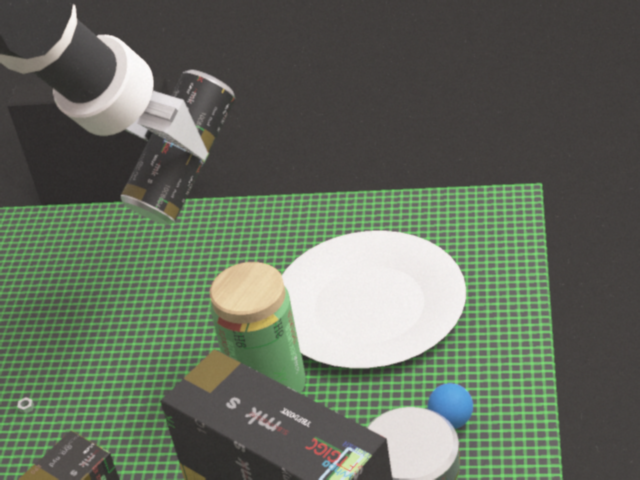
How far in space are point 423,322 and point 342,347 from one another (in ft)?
0.268

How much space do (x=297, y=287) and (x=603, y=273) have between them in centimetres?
142.4

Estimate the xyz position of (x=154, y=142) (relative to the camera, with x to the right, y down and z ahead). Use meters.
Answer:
(-0.146, -0.086, 1.172)

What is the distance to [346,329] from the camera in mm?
1273

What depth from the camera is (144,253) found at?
1.400 meters

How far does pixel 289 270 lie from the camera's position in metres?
1.329

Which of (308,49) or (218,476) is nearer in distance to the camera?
(218,476)

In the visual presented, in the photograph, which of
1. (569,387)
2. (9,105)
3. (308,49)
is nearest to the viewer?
(569,387)

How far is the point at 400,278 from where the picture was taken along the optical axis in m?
1.316

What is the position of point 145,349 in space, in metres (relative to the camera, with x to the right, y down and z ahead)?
(-0.170, 0.107, 1.293)

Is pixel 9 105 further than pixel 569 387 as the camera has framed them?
Yes

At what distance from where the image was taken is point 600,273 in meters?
2.615

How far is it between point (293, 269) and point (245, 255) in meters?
0.071

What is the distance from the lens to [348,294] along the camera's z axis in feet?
4.294

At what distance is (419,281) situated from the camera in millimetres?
1308

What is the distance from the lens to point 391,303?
1.292 metres

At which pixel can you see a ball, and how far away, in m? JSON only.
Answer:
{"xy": [451, 404], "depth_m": 1.145}

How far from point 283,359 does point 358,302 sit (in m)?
0.151
